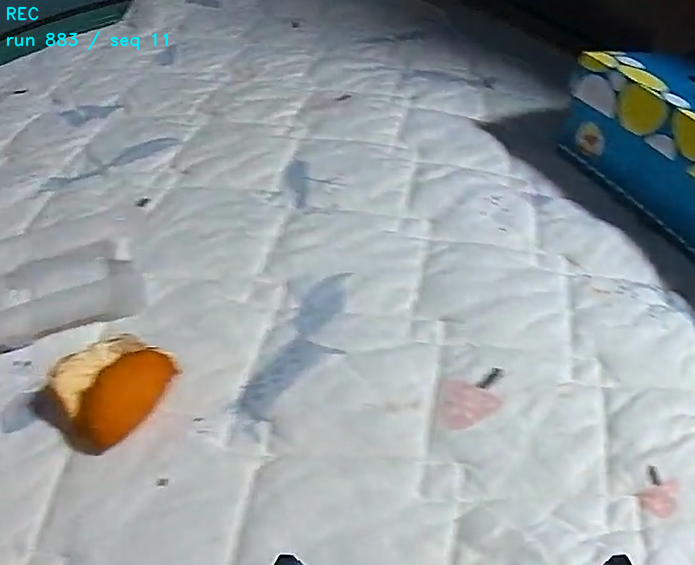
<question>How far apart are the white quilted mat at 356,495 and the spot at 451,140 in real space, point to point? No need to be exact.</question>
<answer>roughly 27 centimetres</answer>
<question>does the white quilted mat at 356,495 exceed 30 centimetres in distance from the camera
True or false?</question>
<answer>false</answer>
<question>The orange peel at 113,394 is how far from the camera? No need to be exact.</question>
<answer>roughly 21 centimetres</answer>
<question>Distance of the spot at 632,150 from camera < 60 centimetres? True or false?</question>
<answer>true</answer>
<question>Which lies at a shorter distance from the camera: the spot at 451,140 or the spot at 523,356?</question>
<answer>the spot at 523,356</answer>
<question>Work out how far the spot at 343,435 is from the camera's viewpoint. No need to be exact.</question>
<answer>roughly 23 centimetres</answer>
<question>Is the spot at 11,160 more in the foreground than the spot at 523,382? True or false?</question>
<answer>false</answer>
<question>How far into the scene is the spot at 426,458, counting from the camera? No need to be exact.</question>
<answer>roughly 22 centimetres</answer>
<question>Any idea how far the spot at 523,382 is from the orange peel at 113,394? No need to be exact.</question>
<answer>roughly 17 centimetres</answer>
